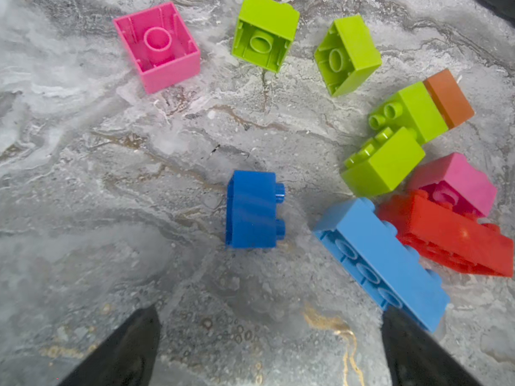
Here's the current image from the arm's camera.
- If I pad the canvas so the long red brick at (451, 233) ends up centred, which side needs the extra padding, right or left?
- Right
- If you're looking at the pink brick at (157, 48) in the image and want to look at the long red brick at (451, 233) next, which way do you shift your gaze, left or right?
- Right
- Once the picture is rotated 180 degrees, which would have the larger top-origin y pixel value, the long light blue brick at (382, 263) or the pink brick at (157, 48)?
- The pink brick
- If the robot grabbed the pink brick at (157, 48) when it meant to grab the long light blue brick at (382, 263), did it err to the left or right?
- Left
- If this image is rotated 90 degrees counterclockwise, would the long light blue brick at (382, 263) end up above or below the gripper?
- Above
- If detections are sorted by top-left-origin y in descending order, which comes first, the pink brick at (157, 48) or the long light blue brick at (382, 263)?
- The long light blue brick
